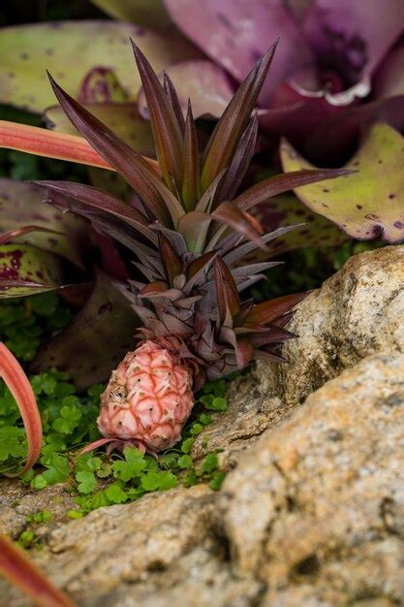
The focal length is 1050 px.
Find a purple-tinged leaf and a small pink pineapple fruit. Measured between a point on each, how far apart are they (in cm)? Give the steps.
Purple-tinged leaf: pixel (162, 124), depth ≈ 51.9 cm
Small pink pineapple fruit: pixel (186, 255), depth ≈ 52.7 cm
Gap across the image ≈ 6.5 cm
Depth gap = 52.7 − 51.9 = 0.8 cm
Total distance = √(gap across the image² + depth gap²) = √(6.5² + 0.8²) = 6.5 cm
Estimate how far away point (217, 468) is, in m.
0.488
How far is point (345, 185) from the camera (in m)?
0.590
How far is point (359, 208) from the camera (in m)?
0.568
